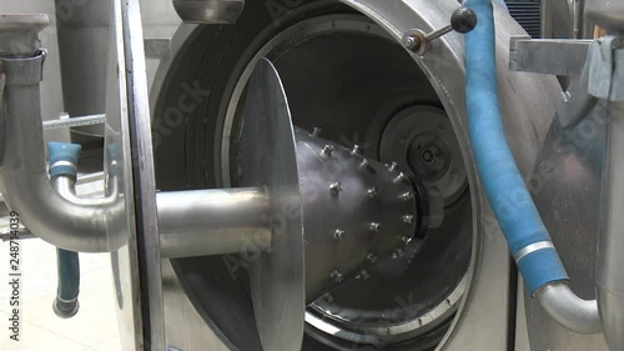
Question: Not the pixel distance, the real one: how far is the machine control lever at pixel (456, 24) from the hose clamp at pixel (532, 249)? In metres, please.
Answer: 0.42 metres

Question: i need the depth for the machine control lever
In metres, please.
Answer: 1.86 metres

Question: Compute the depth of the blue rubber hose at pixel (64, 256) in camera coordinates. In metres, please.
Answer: 2.49 metres

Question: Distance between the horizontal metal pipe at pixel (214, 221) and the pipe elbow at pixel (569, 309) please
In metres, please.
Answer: 0.86 metres

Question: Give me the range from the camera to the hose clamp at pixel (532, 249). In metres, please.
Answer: 1.74 metres

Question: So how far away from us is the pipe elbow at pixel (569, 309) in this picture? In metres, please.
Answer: 1.69 metres

